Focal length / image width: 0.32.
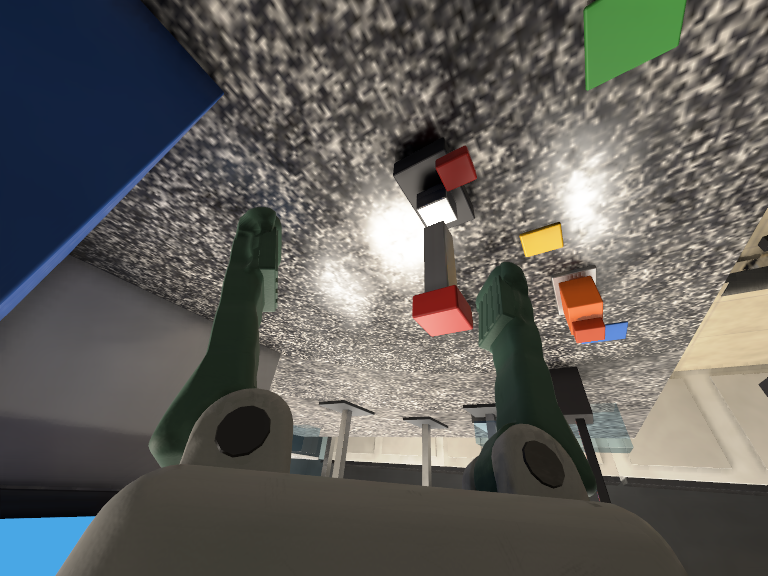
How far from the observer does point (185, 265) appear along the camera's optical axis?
1.635ft

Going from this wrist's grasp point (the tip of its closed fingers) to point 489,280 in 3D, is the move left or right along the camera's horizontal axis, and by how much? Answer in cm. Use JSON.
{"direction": "right", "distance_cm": 5.0}

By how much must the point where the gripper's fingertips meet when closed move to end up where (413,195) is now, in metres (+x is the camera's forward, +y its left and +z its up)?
(0.175, -0.032, 0.092)

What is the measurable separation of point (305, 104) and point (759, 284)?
2574 millimetres

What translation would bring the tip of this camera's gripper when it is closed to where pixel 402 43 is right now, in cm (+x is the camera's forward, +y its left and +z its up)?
(8.8, -1.3, 18.7)

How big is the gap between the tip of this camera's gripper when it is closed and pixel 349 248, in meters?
0.30

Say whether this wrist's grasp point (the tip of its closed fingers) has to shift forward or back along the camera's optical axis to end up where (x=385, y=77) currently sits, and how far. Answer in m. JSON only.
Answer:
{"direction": "forward", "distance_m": 0.108}

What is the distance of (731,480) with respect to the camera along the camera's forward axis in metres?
2.30

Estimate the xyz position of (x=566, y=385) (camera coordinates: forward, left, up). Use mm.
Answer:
(722, -486, -260)

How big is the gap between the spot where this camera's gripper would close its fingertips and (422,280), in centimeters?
35.0

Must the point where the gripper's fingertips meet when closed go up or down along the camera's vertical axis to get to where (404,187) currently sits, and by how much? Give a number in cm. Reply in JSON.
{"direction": "up", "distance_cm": 9.9}

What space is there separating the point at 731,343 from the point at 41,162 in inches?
149.98

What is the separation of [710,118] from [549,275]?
0.24 m

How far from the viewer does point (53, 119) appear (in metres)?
0.15

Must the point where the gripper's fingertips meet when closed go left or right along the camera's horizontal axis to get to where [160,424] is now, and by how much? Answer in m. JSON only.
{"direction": "left", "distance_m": 0.044}

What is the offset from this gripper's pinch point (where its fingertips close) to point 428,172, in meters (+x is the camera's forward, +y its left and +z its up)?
(0.151, -0.045, 0.108)

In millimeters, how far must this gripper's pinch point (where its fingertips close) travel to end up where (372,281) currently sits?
359

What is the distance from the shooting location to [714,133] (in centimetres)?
25.8

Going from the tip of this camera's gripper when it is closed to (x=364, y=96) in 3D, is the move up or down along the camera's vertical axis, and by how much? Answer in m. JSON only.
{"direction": "up", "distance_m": 0.167}

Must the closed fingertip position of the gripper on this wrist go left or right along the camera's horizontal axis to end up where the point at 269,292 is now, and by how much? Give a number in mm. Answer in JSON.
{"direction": "left", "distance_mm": 44}
